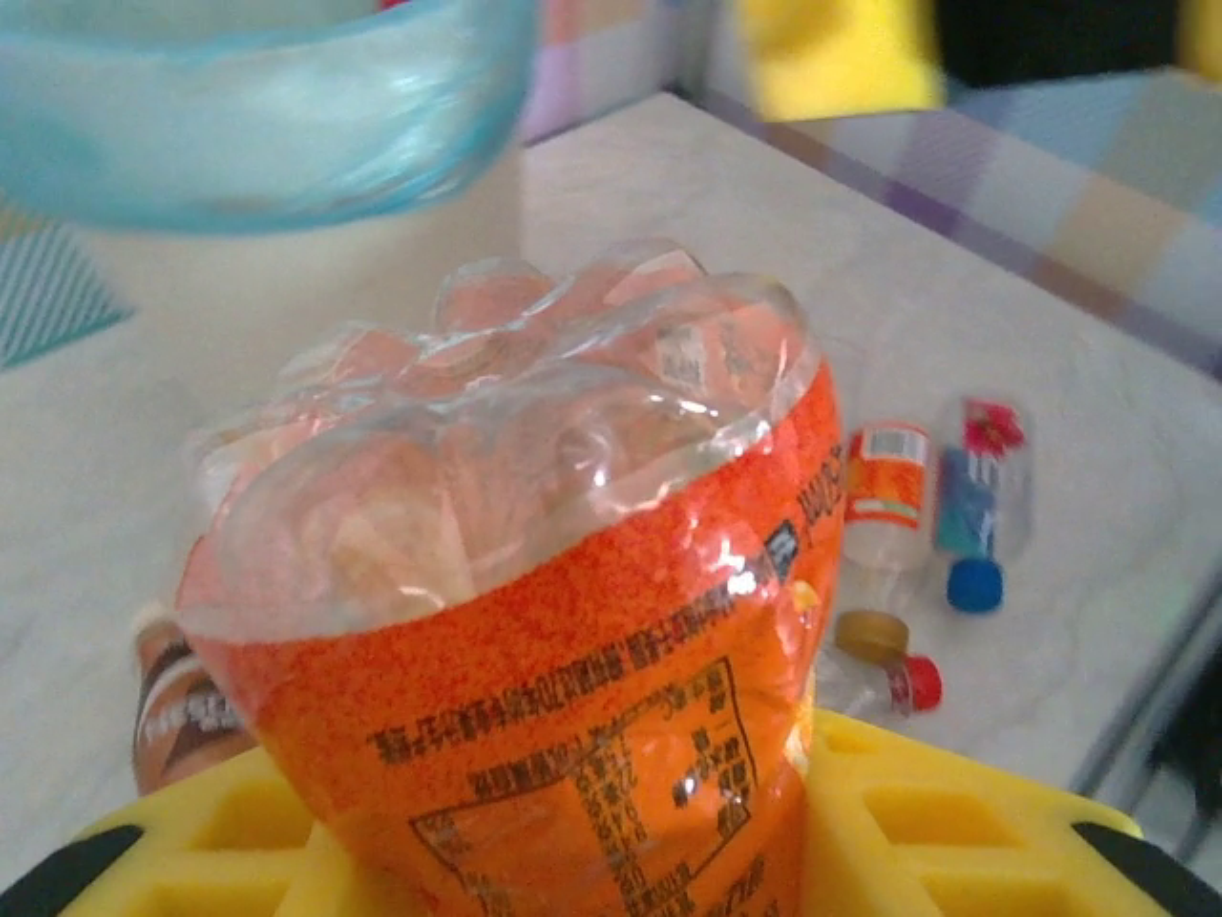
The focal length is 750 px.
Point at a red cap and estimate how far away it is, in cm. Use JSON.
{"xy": [923, 673], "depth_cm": 39.2}
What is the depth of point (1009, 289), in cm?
67.1
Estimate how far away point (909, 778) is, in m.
0.070
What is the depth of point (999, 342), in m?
0.625
